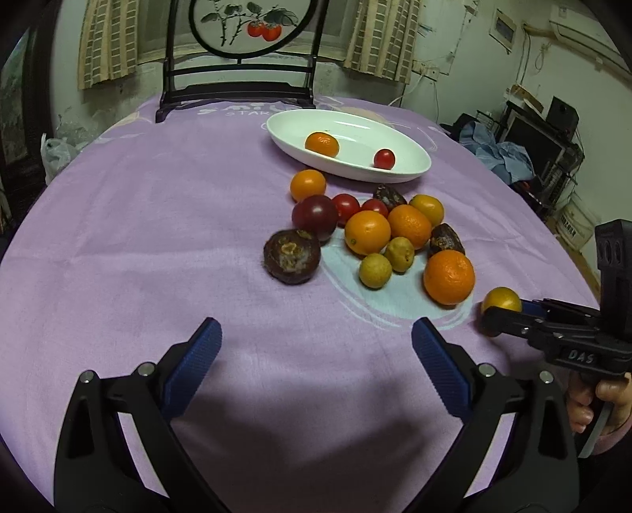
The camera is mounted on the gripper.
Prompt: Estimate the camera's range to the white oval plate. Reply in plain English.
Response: It's 40.8cm away.

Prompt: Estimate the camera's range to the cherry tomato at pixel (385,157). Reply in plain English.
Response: It's 29.8cm away.

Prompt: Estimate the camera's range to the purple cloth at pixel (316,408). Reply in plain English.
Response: It's 11.5cm away.

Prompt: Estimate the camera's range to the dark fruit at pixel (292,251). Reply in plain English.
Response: It's 16.9cm away.

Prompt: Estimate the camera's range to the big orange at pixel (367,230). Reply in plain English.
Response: It's 18.9cm away.

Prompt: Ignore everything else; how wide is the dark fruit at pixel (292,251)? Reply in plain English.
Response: Around 4.0cm across.

